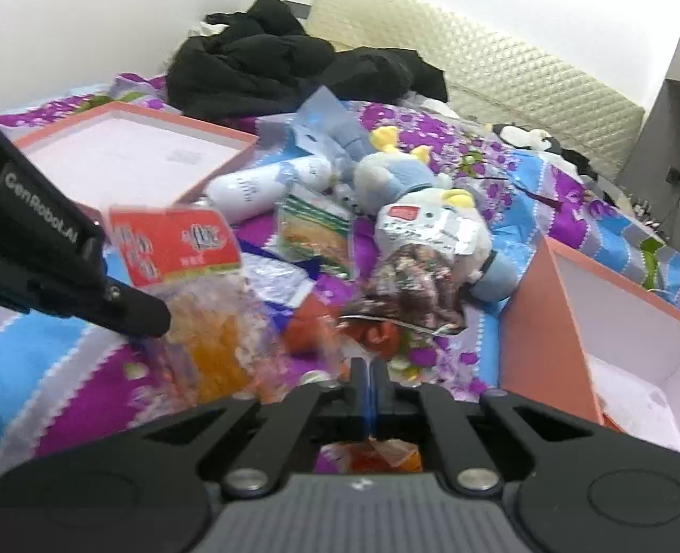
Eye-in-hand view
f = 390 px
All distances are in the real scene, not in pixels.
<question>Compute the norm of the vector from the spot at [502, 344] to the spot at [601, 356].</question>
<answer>18.4 centimetres</answer>
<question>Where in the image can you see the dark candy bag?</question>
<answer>[410, 278]</answer>
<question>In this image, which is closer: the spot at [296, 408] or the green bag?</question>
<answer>the spot at [296, 408]</answer>
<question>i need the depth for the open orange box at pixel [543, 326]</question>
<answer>30.8 centimetres</answer>
